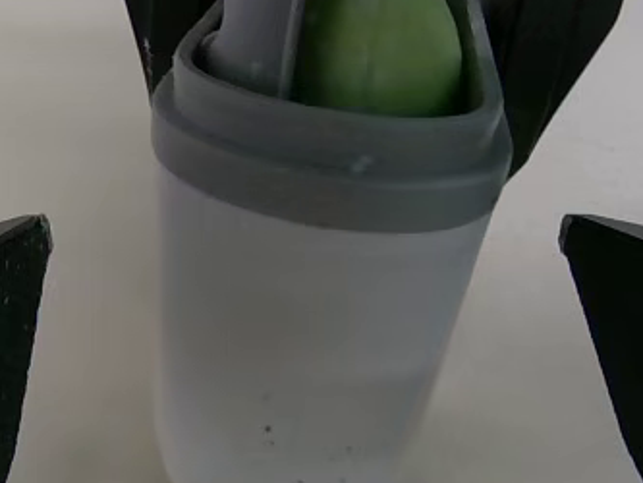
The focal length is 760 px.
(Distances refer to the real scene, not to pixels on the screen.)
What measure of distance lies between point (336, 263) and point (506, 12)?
49 mm

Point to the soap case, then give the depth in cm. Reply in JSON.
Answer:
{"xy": [302, 375], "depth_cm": 9.9}

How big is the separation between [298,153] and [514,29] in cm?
4.5

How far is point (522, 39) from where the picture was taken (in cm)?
10.9

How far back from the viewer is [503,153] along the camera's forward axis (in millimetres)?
93

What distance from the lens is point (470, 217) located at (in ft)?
0.300

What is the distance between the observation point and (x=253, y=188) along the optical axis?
8.5 cm

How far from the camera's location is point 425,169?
0.084 meters

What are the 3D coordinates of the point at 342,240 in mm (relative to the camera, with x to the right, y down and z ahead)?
(2, 0, 86)

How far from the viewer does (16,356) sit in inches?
3.34

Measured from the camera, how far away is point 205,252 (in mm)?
93

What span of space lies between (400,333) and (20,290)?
0.047 meters

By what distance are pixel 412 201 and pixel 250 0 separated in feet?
0.091

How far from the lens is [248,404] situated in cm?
10.4

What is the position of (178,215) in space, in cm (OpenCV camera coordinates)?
(-1.8, -0.3, 9.4)
